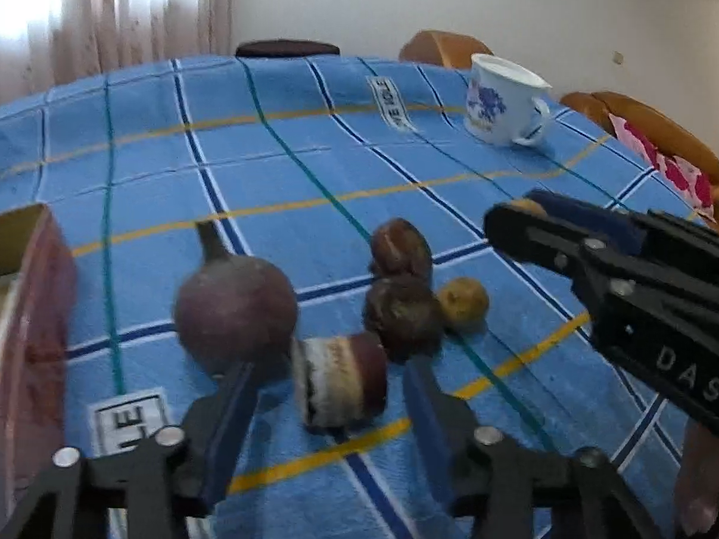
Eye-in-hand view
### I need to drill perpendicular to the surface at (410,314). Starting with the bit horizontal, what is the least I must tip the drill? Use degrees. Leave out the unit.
68

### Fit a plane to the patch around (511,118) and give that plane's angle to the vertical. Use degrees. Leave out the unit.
8

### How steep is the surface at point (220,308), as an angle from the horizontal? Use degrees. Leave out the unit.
32

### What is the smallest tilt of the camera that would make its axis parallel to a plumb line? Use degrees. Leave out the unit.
48

